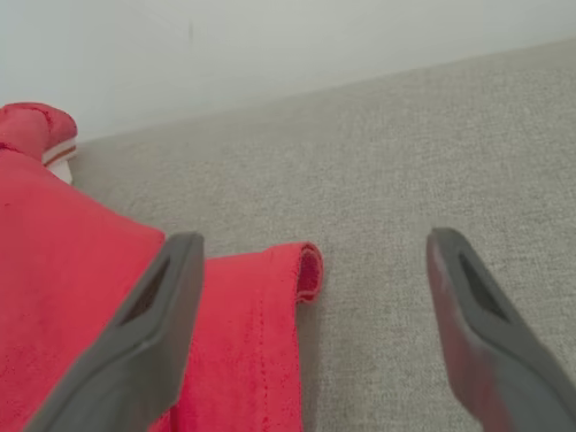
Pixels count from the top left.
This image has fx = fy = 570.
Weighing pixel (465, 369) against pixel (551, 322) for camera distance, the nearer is pixel (465, 369).
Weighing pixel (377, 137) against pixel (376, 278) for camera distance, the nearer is pixel (376, 278).
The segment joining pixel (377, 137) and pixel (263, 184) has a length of 2.3 in.
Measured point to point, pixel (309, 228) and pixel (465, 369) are 5.8 in apart.
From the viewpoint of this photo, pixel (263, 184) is 10.1 in away.
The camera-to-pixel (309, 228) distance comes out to 9.1 in.
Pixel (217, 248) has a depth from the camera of 9.2 in.
